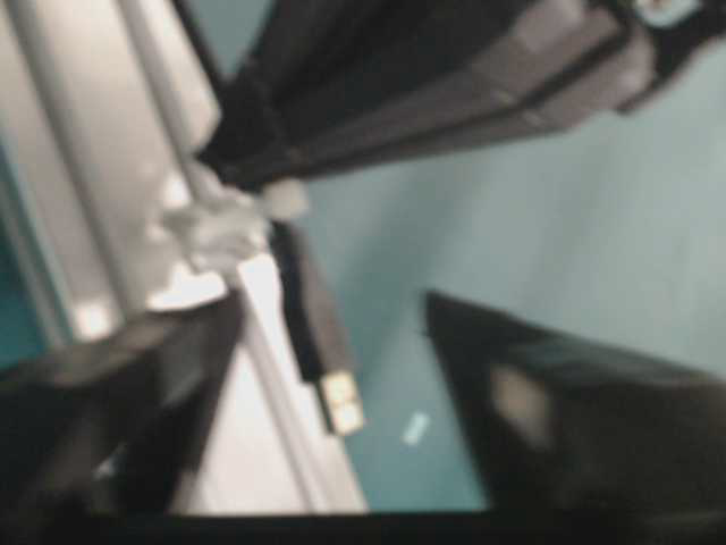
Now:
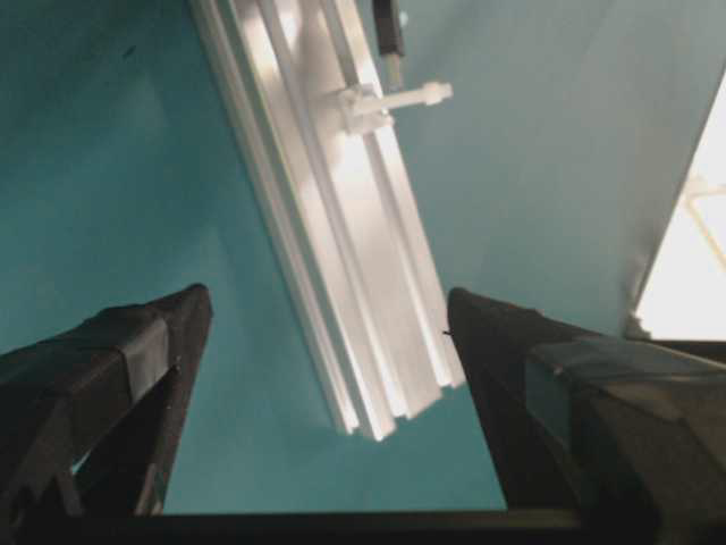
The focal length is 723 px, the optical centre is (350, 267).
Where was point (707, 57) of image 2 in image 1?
out of view
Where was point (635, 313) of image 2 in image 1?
out of view
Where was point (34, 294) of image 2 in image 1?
out of view
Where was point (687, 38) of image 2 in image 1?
out of view
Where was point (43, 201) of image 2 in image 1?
out of view
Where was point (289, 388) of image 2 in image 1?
out of view
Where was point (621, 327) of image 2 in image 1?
out of view
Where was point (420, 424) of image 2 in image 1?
out of view
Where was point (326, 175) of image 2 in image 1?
out of view
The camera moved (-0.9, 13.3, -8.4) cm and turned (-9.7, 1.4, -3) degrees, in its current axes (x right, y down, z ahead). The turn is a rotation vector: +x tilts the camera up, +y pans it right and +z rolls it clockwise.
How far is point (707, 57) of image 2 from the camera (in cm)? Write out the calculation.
Match in image 1: out of view, so can't triangulate
Estimated depth ~ 54.5 cm
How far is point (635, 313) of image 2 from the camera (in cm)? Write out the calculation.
Match in image 1: out of view, so can't triangulate
Estimated depth ~ 46.6 cm
